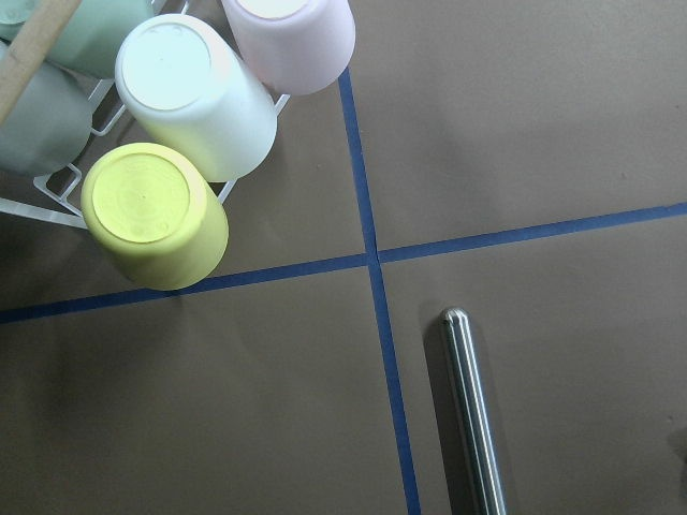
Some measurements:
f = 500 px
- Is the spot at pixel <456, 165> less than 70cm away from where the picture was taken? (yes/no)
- Yes.
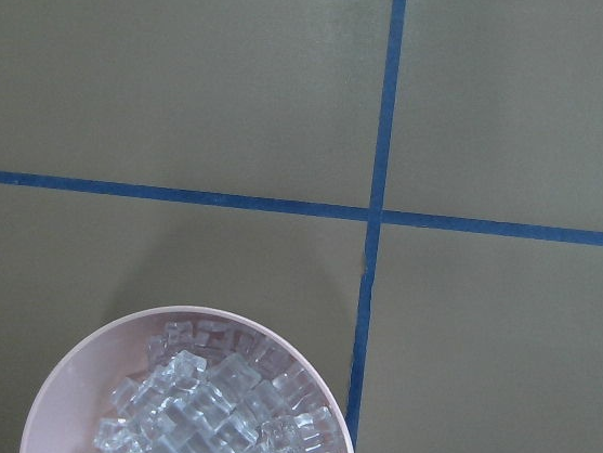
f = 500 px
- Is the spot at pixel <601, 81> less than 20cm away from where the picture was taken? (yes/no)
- No.
